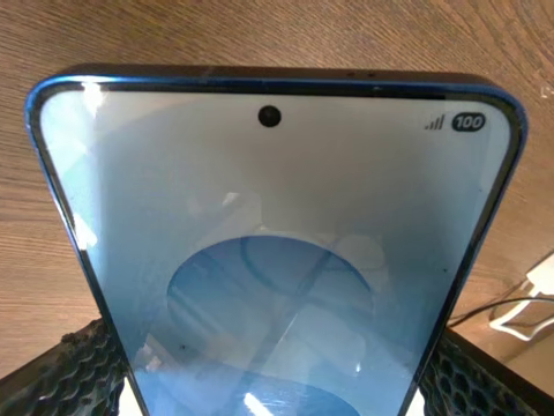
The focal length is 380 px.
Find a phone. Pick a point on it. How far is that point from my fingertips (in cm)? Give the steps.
Where the fingertips would meet: at (275, 341), depth ≈ 9.5 cm
Phone: at (276, 195), depth ≈ 6.6 cm
Ahead = object depth - fingertip depth = 6.6 - 9.5 = -2.9 cm
Right of the fingertips ≈ 0.1 cm
Down from the fingertips ≈ -3.6 cm
Total distance = sqrt(ahead^2 + right^2 + down^2) = sqrt((-2.9)^2 + 0.1^2 + (-3.6)^2) = 4.6 cm
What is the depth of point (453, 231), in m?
0.068
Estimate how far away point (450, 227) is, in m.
0.067
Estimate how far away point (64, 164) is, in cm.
6.4
